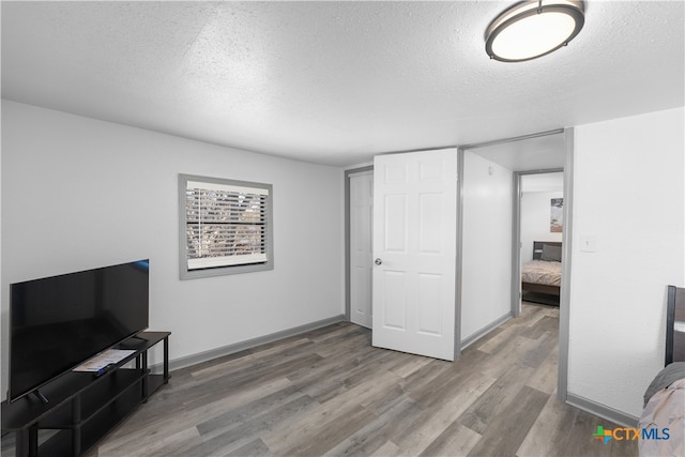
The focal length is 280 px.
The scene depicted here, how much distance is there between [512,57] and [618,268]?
1.85 meters

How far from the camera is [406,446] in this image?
1.80 metres

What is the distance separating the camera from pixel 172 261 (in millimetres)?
2693

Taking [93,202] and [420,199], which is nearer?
[93,202]

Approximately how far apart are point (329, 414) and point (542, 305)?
4.59 meters

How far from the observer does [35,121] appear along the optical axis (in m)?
2.02

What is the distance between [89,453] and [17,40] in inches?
88.4

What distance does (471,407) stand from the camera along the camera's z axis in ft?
7.23

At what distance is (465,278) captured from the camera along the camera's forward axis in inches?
127

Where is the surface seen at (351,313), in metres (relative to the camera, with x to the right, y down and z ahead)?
(0.13, 1.23, 4.13)

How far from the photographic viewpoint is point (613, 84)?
1.58 metres

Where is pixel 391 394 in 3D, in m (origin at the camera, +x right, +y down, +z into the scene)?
(0.41, 1.38, 2.36)

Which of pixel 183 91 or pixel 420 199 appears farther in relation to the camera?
pixel 420 199

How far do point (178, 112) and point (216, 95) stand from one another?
52cm

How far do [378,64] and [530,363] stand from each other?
3.20 metres

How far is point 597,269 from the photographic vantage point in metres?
2.17

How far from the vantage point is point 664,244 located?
1.92 meters

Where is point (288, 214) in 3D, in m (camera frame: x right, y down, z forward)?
(-0.69, -0.18, 3.60)

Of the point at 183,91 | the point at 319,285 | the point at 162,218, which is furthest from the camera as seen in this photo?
the point at 319,285

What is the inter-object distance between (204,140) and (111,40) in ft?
5.25

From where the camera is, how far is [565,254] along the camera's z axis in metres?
2.32

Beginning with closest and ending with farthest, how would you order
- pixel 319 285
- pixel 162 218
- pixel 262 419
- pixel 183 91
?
pixel 183 91, pixel 262 419, pixel 162 218, pixel 319 285

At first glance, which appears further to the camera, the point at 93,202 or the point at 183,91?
the point at 93,202
